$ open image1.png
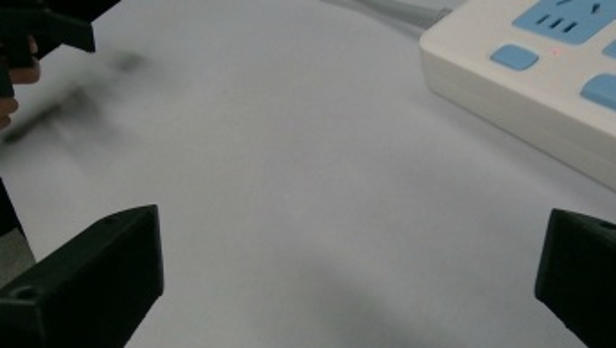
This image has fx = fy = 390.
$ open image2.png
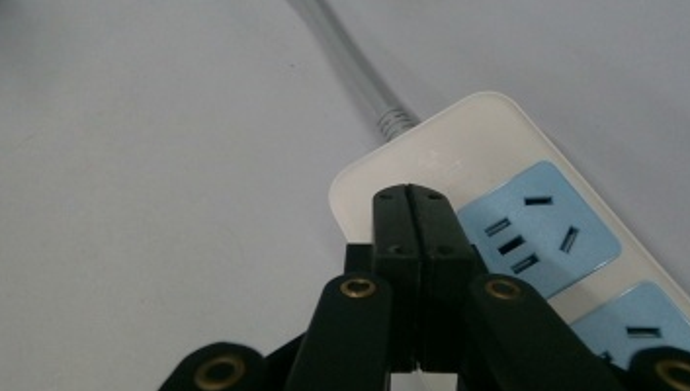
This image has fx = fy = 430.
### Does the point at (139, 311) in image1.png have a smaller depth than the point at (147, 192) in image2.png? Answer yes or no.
yes

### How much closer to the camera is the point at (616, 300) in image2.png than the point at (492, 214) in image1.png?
49 mm

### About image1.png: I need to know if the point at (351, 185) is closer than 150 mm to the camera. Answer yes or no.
no

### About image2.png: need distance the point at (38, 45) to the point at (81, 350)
~189 mm

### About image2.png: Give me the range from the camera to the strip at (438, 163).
~136 mm

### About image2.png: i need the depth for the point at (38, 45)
~258 mm

